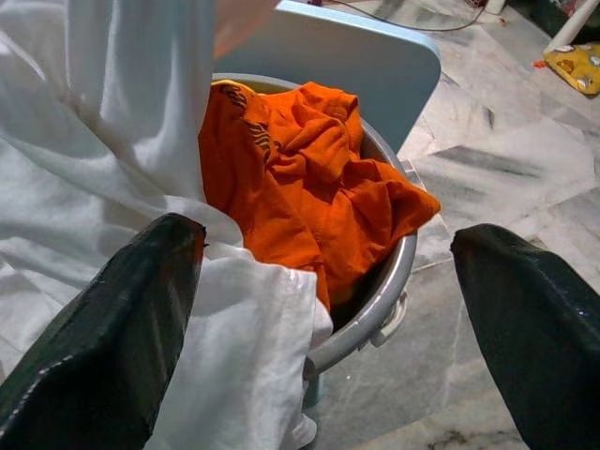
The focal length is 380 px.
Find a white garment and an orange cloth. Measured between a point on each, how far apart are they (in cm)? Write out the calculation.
White garment: at (105, 79), depth: about 18.2 cm
Orange cloth: at (322, 210), depth: about 31.6 cm
Difference across the image: about 12.7 cm
Depth difference = 31.6 - 18.2 = 13.4 cm
Total distance = sqrt(difference across the image^2 + depth difference^2) = sqrt(12.7^2 + 13.4^2) = 18.5 cm
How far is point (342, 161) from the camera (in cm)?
33.6
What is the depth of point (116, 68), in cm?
17.7
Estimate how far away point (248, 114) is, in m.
0.302
